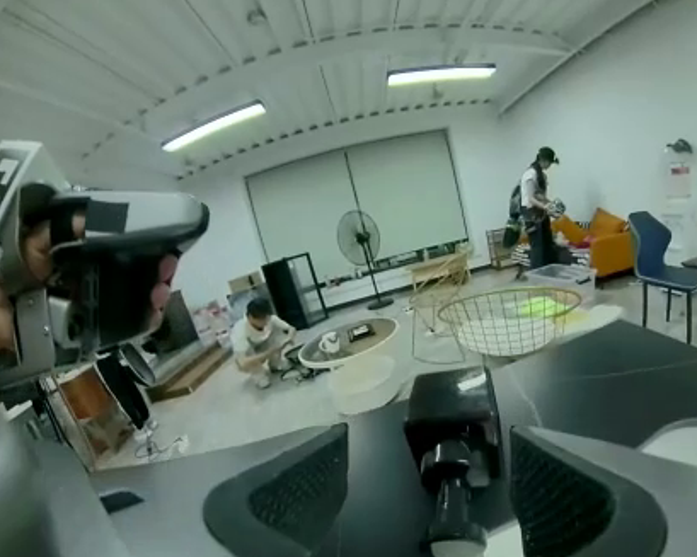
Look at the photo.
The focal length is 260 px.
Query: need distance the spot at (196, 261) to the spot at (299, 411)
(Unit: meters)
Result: About 3.884 m.
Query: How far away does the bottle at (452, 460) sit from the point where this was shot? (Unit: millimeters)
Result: About 126 mm.
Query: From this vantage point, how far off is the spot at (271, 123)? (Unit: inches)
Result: About 137.0 in.
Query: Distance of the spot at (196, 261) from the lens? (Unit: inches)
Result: About 179.7 in.
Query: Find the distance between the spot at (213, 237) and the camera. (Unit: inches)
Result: About 176.9 in.
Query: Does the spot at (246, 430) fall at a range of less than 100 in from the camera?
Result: Yep.
